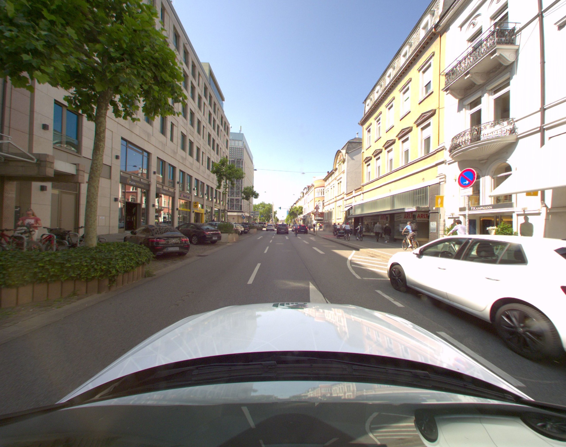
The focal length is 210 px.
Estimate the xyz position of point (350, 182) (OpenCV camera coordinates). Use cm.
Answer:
(1035, -642, 3447)

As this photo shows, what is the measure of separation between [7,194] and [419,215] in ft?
79.0

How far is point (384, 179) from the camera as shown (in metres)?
21.6

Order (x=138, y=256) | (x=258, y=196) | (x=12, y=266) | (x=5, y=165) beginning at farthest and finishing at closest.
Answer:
(x=258, y=196) > (x=5, y=165) > (x=138, y=256) > (x=12, y=266)

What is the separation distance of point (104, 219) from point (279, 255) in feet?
46.8

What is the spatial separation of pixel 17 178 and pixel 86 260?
10.4 meters

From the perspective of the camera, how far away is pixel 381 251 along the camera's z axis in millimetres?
12078

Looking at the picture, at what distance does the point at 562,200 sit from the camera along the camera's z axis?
7903 mm

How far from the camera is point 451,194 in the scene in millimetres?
12940

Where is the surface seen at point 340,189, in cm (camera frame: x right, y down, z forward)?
(962, -580, 3798)

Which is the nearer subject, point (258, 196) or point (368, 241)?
point (368, 241)

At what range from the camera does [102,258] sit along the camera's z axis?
4.79 meters

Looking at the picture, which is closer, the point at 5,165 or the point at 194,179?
the point at 5,165

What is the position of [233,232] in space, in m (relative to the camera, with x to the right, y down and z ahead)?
(-4.65, 0.89, 18.37)

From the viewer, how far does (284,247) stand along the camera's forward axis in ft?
45.1

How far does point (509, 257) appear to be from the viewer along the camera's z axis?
2901 millimetres

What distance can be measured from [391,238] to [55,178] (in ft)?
76.0

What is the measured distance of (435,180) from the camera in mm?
14031

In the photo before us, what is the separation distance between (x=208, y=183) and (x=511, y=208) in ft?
123

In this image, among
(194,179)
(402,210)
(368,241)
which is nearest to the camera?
(402,210)

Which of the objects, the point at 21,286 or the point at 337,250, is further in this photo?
the point at 337,250

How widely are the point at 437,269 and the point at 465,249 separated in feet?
1.91

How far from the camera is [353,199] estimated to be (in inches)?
1204
